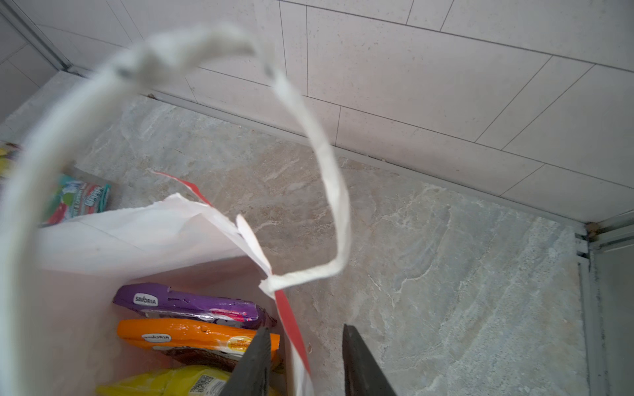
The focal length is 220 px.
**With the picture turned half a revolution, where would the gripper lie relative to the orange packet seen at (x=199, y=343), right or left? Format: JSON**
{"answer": "left"}

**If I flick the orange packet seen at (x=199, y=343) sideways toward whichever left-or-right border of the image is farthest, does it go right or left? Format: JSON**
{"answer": "right"}

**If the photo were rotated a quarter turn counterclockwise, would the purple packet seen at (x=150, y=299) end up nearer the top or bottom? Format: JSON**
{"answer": "bottom"}

